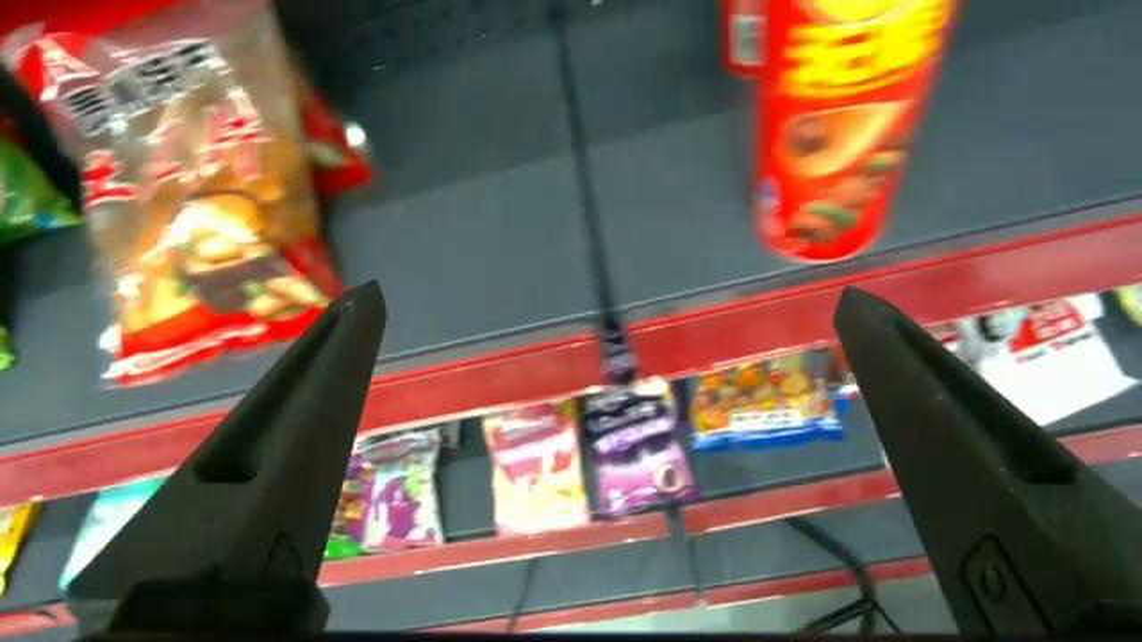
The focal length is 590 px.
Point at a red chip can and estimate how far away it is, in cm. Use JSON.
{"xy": [853, 50], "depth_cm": 20.3}
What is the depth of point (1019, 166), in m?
0.303
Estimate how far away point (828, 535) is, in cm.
95.5
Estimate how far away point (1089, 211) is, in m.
0.282
